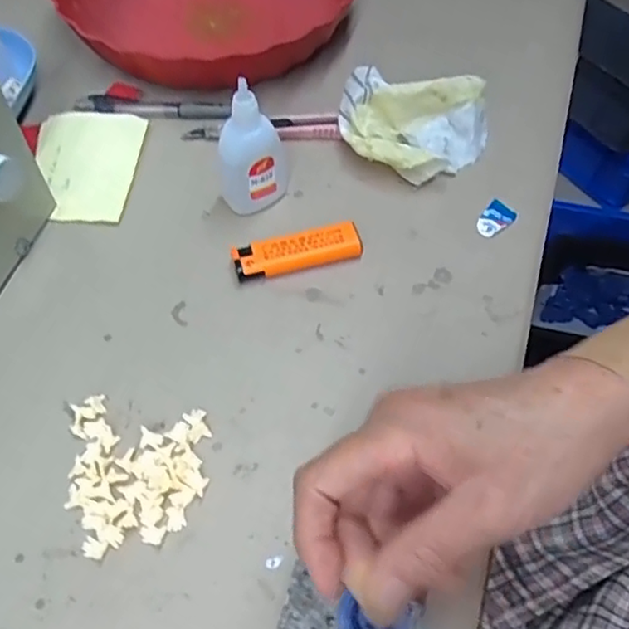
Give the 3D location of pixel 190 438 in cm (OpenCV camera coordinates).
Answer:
(-6.6, 6.6, 33.3)

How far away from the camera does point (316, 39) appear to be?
1.513 ft

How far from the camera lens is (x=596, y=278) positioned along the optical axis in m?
1.15

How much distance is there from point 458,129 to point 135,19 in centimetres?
29.8

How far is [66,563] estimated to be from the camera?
0.30 metres

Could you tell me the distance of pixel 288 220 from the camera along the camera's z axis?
424mm

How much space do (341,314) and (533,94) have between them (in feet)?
1.03

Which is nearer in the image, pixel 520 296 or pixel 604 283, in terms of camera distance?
pixel 520 296

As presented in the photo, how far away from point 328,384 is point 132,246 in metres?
0.16

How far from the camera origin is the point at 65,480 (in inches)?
12.64

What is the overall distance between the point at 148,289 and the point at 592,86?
1.04 metres

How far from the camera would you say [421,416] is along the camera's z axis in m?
0.23

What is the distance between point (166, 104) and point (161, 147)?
3.8 cm

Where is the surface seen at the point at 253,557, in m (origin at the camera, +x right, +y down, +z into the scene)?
(-0.030, 0.118, 0.305)

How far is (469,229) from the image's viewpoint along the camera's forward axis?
16.37 inches

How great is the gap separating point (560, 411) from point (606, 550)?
17.6 cm

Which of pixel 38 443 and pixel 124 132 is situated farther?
pixel 124 132

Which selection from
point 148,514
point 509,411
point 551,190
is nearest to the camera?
point 509,411

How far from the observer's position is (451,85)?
16.92 inches

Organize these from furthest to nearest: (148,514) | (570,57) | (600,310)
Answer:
(600,310) → (570,57) → (148,514)

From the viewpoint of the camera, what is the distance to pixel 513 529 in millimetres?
226

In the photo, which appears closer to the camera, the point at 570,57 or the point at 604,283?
the point at 570,57

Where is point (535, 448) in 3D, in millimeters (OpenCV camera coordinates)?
(80, 49, 227)
